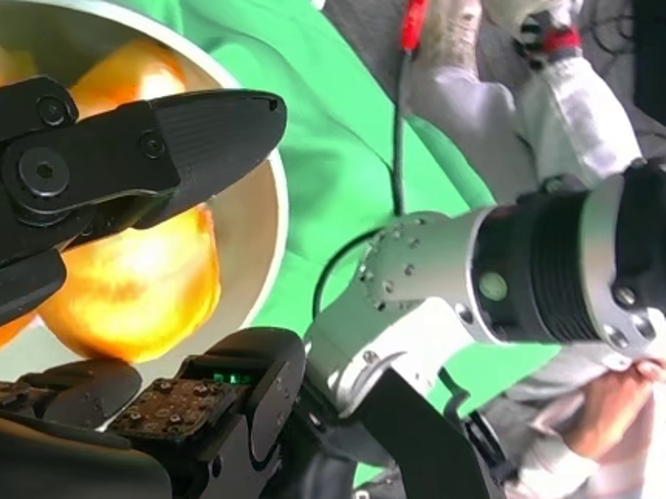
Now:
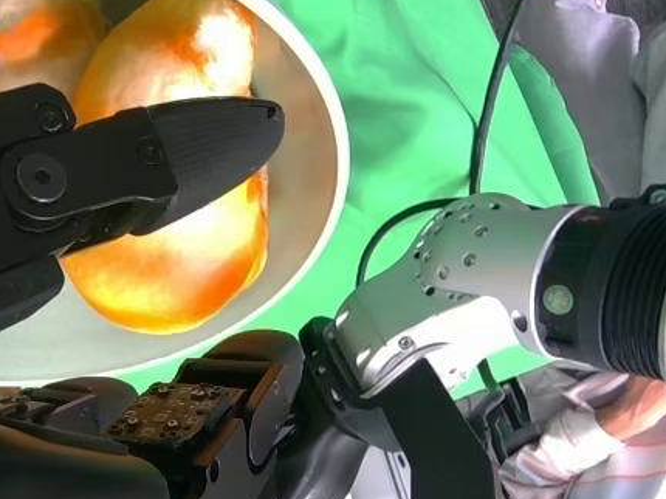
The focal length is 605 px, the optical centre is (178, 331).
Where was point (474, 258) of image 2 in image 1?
[413, 267]
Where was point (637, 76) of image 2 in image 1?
[518, 128]
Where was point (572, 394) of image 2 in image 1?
[537, 423]
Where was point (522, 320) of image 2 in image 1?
[467, 312]
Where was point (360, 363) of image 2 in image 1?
[331, 385]
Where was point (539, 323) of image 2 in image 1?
[482, 311]
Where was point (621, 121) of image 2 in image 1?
[516, 167]
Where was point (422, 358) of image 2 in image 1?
[388, 368]
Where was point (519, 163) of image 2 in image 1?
[438, 203]
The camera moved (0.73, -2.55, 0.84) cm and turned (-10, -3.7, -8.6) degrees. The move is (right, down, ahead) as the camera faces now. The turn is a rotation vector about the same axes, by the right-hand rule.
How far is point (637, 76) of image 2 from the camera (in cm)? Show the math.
Same point in image 1: (518, 128)
Lens distortion: too large to triangulate
Depth ≈ 72.4 cm
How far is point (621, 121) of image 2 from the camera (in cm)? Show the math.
Same point in image 1: (516, 167)
Lens distortion: too large to triangulate
Depth ≈ 72.7 cm
